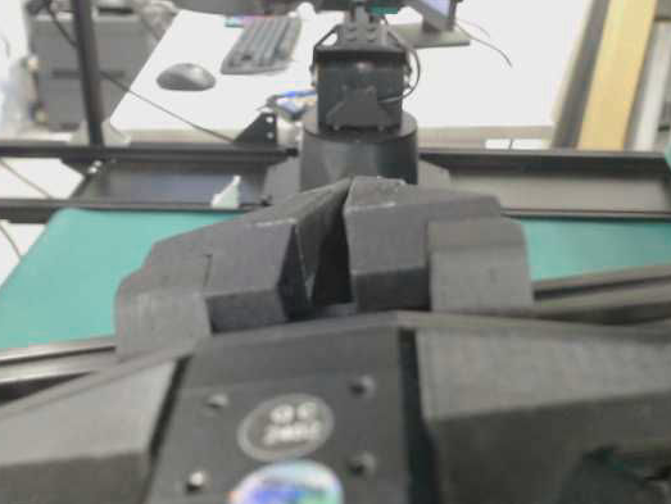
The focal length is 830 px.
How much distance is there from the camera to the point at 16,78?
256.0cm

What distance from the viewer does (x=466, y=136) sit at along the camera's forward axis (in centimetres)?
113.6

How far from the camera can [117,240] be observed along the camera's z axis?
683 millimetres

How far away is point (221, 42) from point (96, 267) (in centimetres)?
70.9

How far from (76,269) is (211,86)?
0.521m

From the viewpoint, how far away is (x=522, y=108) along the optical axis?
3.997ft

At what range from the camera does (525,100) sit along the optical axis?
1.256m

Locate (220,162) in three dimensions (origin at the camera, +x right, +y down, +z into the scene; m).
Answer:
(-0.114, -0.088, 0.823)

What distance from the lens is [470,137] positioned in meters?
1.137

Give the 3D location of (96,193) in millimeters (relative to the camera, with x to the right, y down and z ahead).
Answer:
(-214, -53, 752)

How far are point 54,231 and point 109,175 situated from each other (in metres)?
0.116

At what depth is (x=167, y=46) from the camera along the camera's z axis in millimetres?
1215

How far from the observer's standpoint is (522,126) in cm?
115.2

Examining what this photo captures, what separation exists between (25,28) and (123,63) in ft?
1.603

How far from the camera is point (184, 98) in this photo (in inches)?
41.80

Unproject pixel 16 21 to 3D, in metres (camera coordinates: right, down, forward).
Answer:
(-0.977, -0.707, 2.571)
